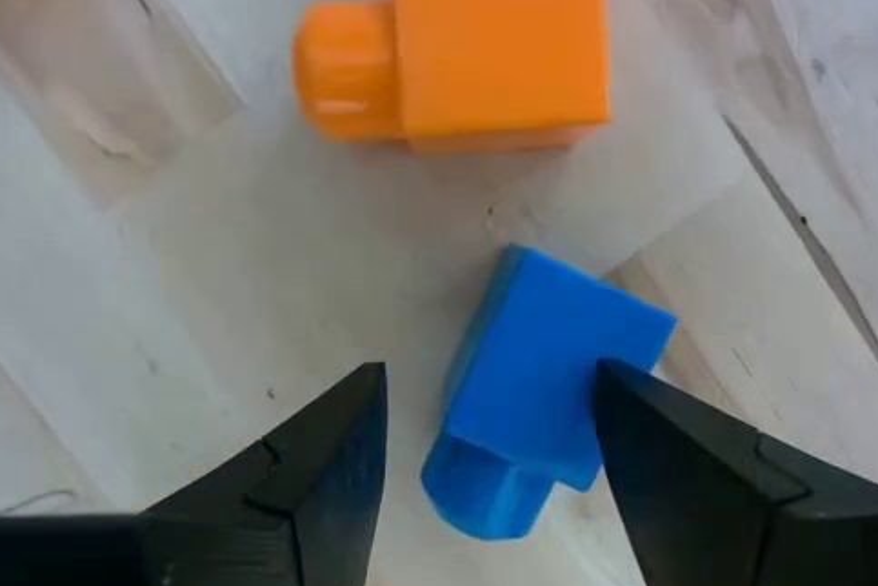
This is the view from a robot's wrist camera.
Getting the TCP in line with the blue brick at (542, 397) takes seven millimetres right and one millimetre down.
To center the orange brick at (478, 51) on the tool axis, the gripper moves five millimetres left and fifty-nine millimetres up.
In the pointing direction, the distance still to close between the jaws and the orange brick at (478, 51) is sixteen millimetres.
